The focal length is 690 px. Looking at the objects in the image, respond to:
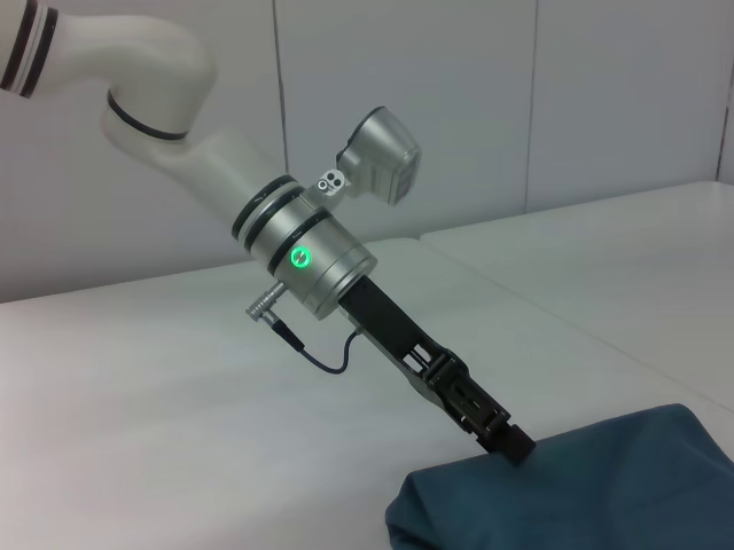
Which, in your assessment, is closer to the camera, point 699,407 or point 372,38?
point 699,407

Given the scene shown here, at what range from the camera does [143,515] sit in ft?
1.536

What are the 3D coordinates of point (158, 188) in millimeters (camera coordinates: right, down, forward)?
(-274, -114, 890)

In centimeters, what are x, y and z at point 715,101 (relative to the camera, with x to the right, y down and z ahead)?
(56.5, -29.2, 116.3)

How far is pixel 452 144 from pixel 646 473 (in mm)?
639

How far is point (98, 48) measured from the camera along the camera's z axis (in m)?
0.442

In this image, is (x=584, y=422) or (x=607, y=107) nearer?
(x=584, y=422)

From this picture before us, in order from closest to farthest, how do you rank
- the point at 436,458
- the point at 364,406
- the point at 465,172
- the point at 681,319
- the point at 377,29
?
1. the point at 436,458
2. the point at 364,406
3. the point at 681,319
4. the point at 377,29
5. the point at 465,172

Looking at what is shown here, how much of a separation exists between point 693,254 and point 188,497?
698mm

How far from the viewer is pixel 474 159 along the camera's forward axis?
3.429 ft

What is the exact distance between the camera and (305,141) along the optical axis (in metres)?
0.938

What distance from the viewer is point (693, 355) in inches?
25.25

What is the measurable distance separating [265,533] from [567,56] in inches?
33.24

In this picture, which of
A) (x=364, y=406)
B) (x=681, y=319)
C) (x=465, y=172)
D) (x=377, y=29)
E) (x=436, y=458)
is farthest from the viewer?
(x=465, y=172)

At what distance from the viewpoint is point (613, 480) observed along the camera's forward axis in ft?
1.551

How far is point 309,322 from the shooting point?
0.748 m

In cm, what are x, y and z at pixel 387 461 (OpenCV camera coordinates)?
(1.0, 13.5, 51.0)

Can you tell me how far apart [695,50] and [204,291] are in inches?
33.44

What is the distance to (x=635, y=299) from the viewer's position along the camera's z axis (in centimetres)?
76.9

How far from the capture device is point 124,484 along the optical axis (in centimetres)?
49.9

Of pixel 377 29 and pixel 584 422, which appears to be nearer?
pixel 584 422

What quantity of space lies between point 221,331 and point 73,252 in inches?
10.78

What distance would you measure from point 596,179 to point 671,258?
29.1 centimetres
